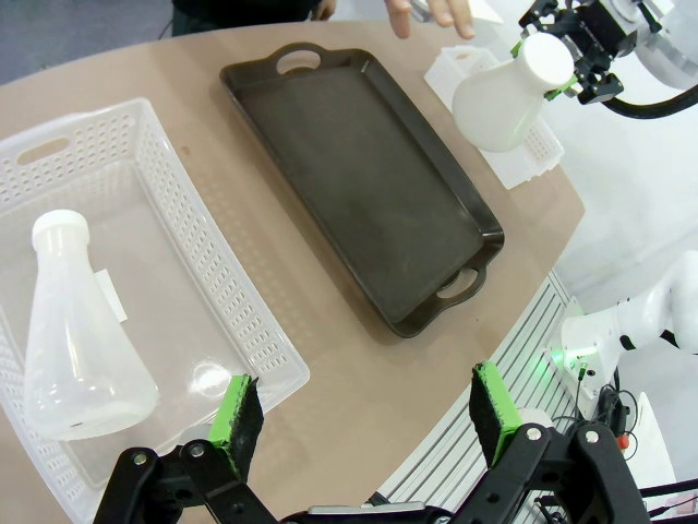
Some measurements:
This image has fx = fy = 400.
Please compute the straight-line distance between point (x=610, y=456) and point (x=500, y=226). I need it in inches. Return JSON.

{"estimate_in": 20.8}

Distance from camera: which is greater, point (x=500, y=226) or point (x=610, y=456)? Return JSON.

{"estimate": "point (x=500, y=226)"}

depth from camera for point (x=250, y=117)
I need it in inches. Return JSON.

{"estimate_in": 16.2}

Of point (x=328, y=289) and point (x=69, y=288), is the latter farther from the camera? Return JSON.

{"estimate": false}

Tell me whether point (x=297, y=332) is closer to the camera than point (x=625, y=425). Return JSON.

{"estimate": true}

